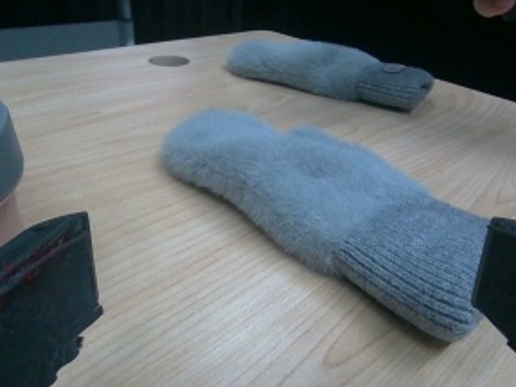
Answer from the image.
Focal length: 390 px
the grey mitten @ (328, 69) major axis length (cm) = 21.2
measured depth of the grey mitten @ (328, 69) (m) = 0.405
